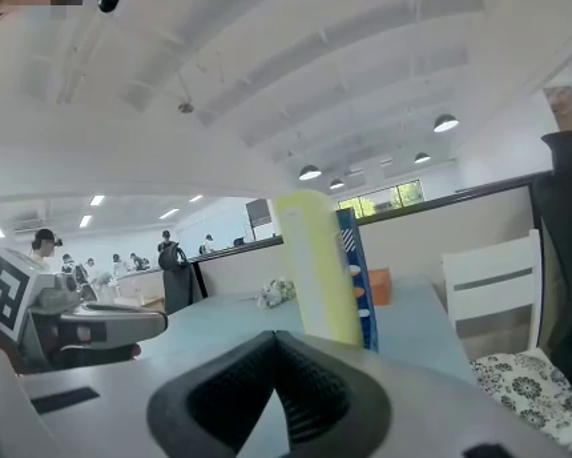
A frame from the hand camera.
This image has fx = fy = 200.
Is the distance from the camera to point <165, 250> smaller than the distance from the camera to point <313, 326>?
nope
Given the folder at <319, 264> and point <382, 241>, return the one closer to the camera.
the folder at <319, 264>
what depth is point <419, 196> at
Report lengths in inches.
~209.6 inches
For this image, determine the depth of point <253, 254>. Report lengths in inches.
~41.3 inches
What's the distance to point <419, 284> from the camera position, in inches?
~24.4 inches
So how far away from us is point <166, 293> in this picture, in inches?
~51.1 inches
